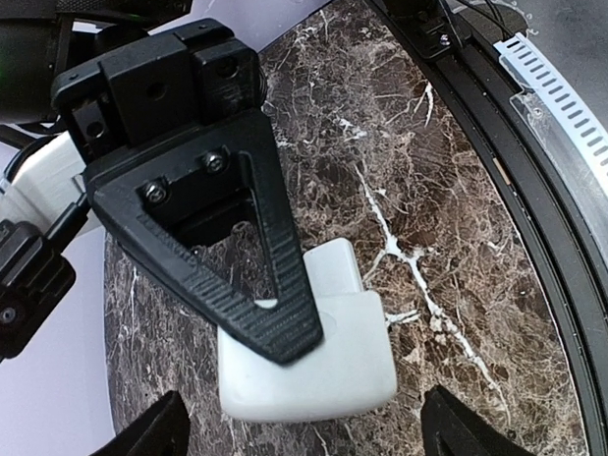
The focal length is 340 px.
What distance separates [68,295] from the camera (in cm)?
58.6

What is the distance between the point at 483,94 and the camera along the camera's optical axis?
29.9 centimetres

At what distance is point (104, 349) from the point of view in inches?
23.69

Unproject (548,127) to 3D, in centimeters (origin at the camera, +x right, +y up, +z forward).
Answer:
(22.5, 9.3, 24.5)

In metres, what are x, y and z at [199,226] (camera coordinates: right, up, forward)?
(-0.038, 0.001, 0.119)

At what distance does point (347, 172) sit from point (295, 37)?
0.940 ft

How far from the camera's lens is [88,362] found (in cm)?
55.8

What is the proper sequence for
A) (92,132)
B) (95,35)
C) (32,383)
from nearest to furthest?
(92,132), (95,35), (32,383)

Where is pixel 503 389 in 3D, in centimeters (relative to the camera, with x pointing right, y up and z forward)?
(16.2, -13.0, 21.8)

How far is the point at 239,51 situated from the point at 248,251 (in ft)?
1.080

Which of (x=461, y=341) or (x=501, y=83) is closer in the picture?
(x=461, y=341)

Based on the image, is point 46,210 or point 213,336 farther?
point 213,336

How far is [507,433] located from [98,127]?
325mm

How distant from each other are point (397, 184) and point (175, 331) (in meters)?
0.363

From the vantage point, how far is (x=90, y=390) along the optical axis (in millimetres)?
530

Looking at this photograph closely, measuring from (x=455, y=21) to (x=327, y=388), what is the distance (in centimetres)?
41.4

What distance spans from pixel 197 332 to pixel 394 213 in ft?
0.973

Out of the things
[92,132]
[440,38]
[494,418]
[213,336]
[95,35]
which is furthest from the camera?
[213,336]

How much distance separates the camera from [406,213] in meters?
0.311

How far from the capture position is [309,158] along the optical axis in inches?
15.65

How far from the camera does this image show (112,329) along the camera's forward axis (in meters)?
0.565

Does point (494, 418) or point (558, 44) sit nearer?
point (494, 418)

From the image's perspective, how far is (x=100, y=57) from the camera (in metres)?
0.084
